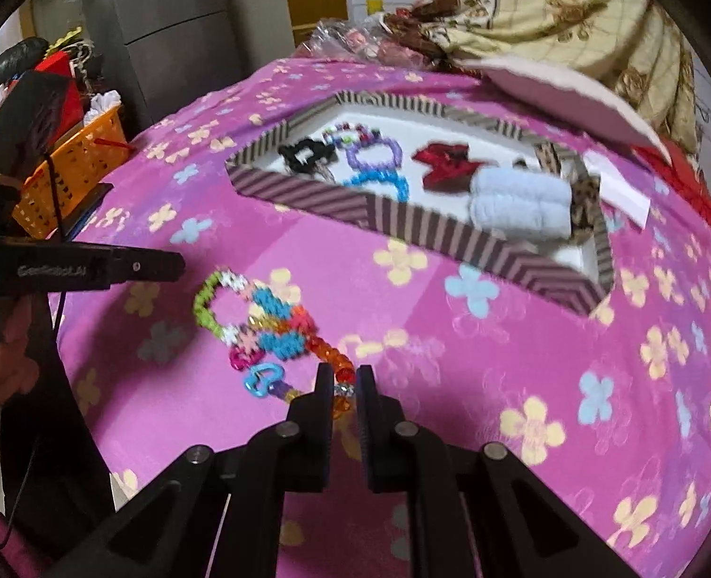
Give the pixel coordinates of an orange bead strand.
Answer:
(344,377)

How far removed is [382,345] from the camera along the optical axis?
16.3cm

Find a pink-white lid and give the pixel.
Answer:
(564, 98)

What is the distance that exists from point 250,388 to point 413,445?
10.8 cm

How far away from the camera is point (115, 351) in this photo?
163 mm

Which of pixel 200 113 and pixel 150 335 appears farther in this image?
pixel 200 113

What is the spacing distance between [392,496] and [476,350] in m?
0.094

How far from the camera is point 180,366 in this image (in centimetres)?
15.8

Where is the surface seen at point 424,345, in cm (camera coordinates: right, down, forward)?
(4.0, 3.2, 16.2)

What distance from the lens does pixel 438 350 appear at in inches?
6.28

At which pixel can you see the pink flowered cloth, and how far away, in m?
(541,377), 0.143 m

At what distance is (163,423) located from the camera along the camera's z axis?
5.30 inches

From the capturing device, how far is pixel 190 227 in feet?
0.784

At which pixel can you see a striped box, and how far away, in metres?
(447,239), 0.184 metres

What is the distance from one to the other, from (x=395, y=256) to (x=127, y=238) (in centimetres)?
28.5

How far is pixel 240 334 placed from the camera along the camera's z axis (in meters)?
0.163

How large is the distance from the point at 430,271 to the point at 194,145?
390 millimetres

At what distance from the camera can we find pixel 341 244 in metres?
0.211

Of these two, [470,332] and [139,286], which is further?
[139,286]

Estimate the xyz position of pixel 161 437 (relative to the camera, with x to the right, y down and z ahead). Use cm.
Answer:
(-11.7, 9.0, 12.9)

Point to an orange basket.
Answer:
[70,163]

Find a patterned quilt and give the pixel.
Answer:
(564, 18)

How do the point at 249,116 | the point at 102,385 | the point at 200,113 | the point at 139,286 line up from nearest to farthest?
1. the point at 102,385
2. the point at 139,286
3. the point at 249,116
4. the point at 200,113
